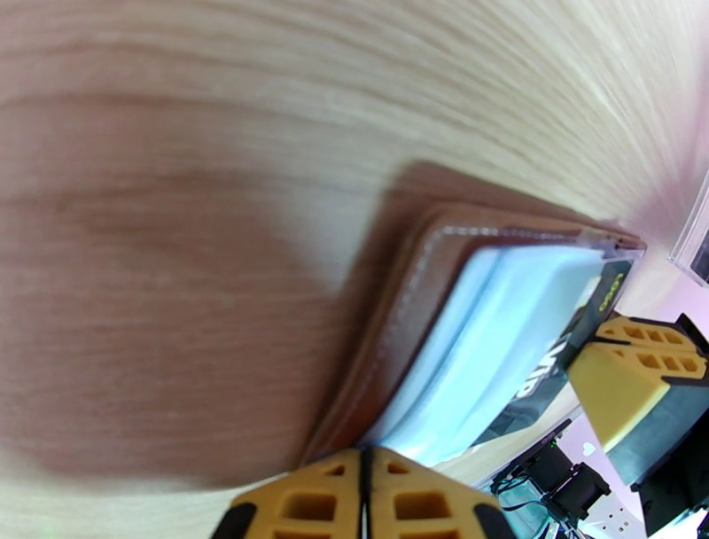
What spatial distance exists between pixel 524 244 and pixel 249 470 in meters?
0.079

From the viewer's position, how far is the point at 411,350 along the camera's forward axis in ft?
0.223

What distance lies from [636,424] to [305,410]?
11.3 cm

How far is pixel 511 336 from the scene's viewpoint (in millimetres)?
84

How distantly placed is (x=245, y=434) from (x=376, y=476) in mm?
29

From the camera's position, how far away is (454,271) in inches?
2.41

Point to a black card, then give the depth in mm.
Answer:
(554, 363), 115 mm

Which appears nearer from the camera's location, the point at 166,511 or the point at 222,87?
the point at 222,87

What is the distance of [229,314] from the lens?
0.158ft

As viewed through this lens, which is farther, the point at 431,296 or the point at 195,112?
the point at 431,296

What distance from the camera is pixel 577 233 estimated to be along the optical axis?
8.3cm

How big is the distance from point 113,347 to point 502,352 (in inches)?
3.24

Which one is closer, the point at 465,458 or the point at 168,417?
the point at 168,417

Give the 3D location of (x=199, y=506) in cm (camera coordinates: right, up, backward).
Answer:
(-4.4, -6.3, -8.0)

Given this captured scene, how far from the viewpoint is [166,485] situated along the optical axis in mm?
66

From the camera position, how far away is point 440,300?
0.208ft

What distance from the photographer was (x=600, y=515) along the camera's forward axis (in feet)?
1.106

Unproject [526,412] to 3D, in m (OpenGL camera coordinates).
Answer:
(0.068, -0.055, -0.132)
